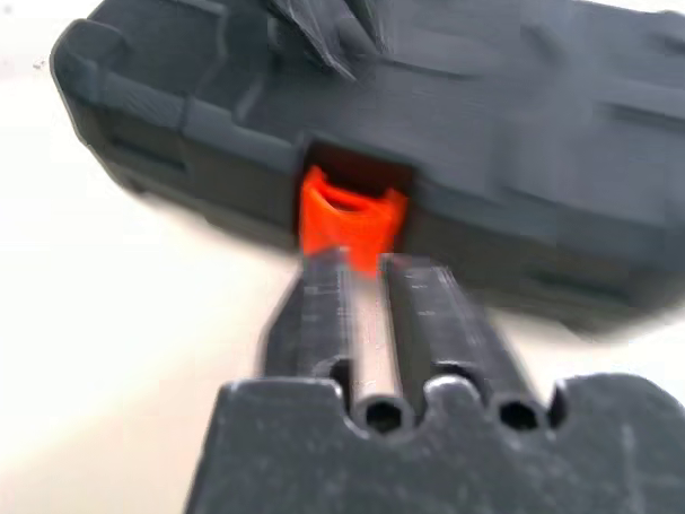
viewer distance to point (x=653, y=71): 16 centimeters
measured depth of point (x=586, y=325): 15 centimeters
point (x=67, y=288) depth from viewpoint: 17 centimeters
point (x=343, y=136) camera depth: 13 centimeters
